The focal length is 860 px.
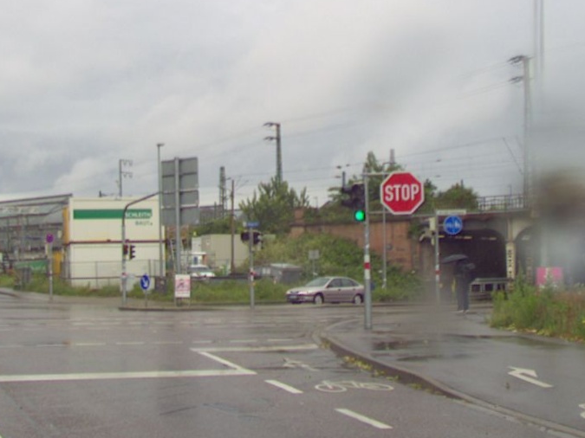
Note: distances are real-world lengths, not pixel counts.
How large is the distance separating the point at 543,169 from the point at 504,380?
14220 millimetres

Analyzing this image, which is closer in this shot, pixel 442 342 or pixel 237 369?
pixel 237 369

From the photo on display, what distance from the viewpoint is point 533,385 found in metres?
9.69

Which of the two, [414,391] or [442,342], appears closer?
[414,391]

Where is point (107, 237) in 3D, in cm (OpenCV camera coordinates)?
(-1191, 116, 5451)

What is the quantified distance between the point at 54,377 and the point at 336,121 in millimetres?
10057

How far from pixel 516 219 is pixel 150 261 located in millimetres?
23586

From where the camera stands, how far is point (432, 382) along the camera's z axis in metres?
10.1

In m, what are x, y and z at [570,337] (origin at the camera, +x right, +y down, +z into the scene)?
(4.40, 1.85, 14.21)

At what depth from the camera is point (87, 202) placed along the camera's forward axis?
178 feet

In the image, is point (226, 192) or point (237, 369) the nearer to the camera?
point (237, 369)

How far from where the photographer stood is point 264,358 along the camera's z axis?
42.8ft

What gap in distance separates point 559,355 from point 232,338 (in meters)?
5.91

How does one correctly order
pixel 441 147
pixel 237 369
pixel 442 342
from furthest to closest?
pixel 442 342 > pixel 441 147 > pixel 237 369

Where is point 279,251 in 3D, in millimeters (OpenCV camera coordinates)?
(-1099, 2375, 64556)

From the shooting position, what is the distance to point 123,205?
54.9 metres

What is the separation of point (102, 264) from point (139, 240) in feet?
9.25

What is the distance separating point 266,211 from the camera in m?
79.8

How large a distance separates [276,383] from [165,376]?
1471mm

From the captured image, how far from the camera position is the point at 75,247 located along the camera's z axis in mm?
53744

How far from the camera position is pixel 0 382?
9.73m

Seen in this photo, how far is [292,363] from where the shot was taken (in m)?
12.5

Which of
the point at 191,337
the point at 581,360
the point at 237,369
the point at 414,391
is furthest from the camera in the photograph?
the point at 191,337
